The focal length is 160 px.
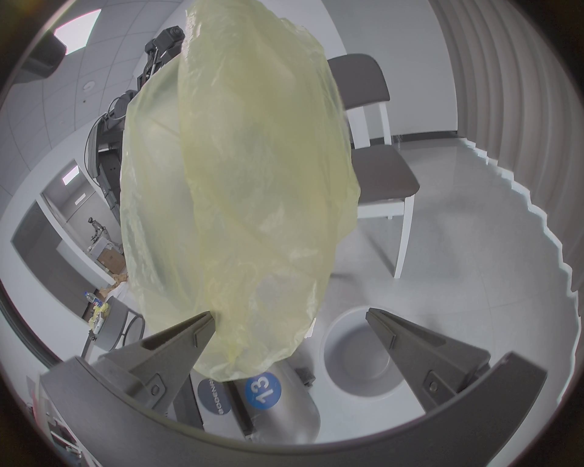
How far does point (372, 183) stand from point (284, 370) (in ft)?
1.718

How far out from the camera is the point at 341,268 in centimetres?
73.2

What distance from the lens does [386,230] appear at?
2.499 feet

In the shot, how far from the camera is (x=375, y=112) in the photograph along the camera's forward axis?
4.202ft

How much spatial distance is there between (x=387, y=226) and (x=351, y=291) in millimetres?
414

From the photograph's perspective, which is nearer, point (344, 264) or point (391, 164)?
point (391, 164)

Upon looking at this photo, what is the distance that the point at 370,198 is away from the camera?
354 mm

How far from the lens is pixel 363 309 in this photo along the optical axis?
1.186 feet

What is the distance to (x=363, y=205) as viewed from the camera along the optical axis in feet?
1.300

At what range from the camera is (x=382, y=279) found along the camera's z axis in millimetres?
606

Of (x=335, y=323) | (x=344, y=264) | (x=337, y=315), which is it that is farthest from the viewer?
(x=344, y=264)

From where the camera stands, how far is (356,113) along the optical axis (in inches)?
33.88

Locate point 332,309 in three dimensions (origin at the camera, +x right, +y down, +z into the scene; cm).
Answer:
(17.1, 31.5, 61.3)

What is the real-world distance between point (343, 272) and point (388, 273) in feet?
0.672

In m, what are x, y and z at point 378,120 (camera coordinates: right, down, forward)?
(0.920, -1.199, 1.319)

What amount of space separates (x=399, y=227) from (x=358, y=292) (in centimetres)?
42.3

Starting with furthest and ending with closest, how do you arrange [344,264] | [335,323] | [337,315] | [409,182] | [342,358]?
1. [344,264]
2. [337,315]
3. [342,358]
4. [335,323]
5. [409,182]

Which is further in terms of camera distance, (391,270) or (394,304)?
(391,270)

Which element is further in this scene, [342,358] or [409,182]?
[342,358]

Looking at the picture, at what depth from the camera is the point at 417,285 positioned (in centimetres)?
51.3

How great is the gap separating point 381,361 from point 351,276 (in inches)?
14.69

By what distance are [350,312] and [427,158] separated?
1516mm

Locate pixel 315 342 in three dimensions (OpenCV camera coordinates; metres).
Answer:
(0.095, 0.423, 0.537)
